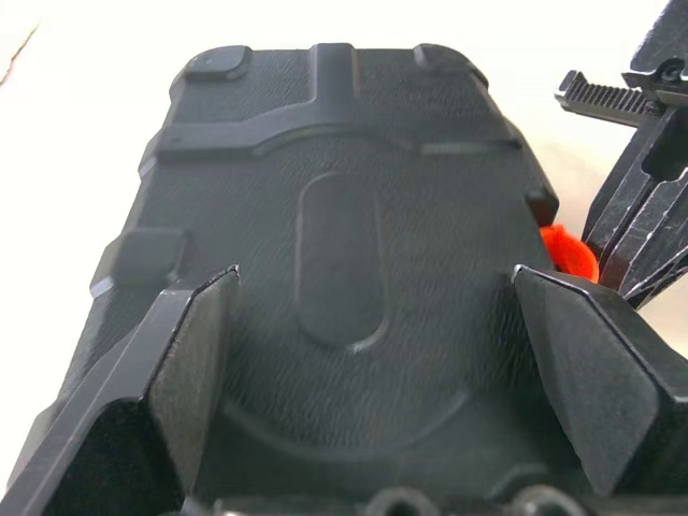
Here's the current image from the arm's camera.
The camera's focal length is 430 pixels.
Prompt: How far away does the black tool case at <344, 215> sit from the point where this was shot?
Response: 11.5 cm.

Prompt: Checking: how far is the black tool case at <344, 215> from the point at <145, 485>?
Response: 7.6 cm.

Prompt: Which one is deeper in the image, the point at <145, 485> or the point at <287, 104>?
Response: The point at <287, 104>.

